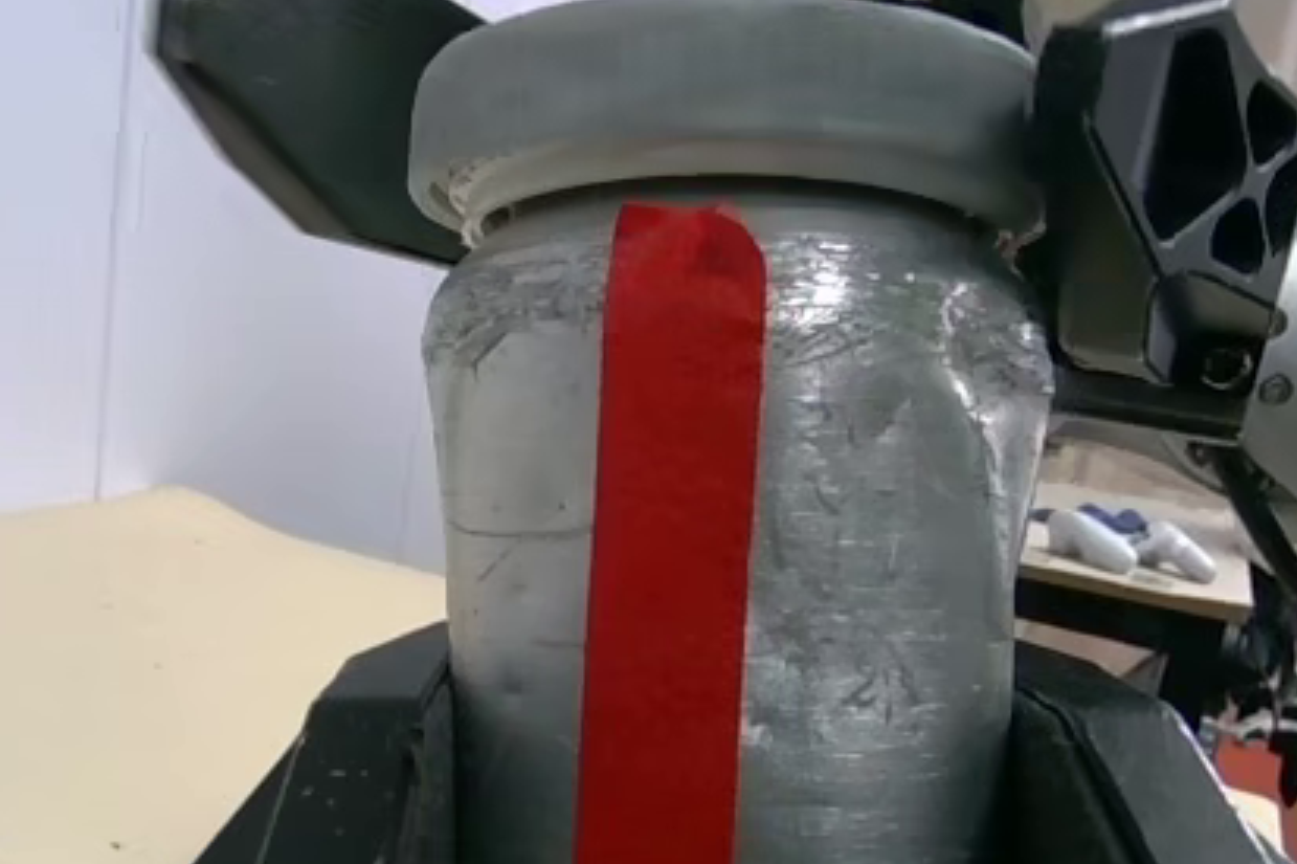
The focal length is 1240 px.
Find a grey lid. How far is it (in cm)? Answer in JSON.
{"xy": [708, 80], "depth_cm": 7.4}
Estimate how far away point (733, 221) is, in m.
0.074
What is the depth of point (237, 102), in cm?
10.2
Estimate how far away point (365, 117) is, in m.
0.112
